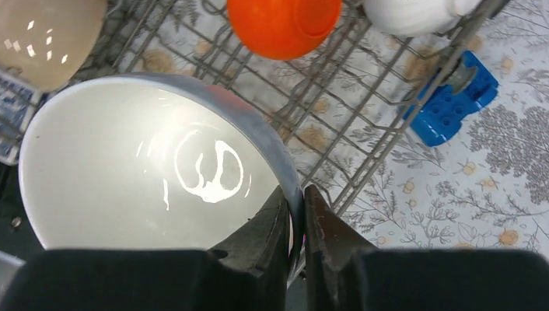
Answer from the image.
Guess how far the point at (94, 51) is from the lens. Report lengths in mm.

375 mm

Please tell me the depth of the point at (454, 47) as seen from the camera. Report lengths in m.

0.266 m

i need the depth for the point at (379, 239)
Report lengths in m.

0.375 m

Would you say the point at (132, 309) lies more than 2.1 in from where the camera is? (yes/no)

No

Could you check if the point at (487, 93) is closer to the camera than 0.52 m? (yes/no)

Yes

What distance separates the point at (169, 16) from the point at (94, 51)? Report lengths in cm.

9.1 cm

